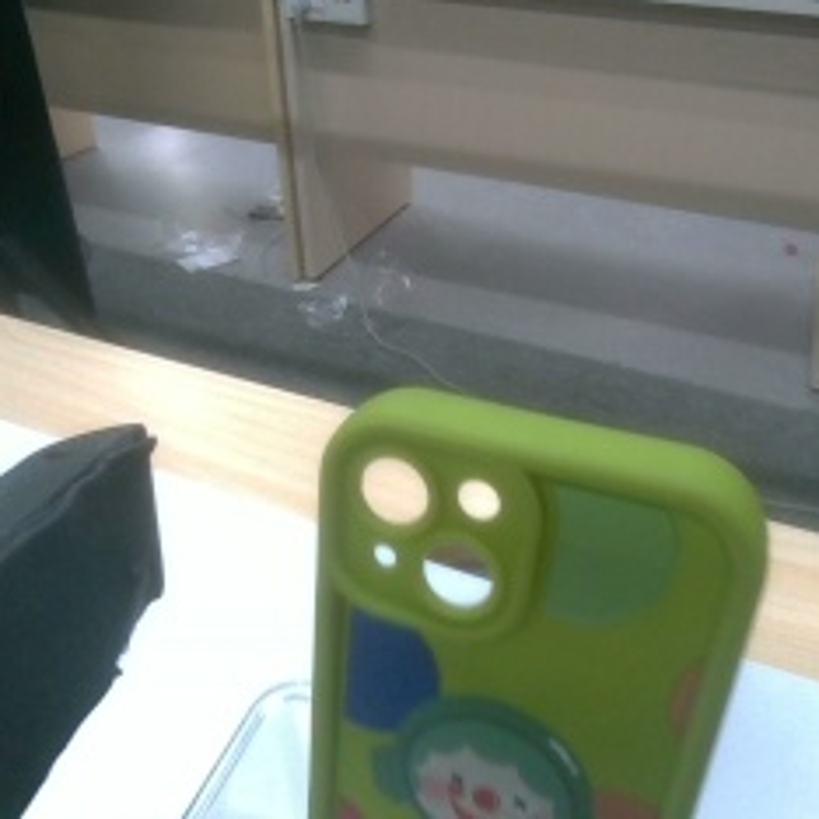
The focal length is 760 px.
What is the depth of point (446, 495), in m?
0.13
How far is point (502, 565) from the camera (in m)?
0.13
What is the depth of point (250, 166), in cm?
244.1
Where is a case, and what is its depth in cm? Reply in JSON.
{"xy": [530, 624], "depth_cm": 13.3}
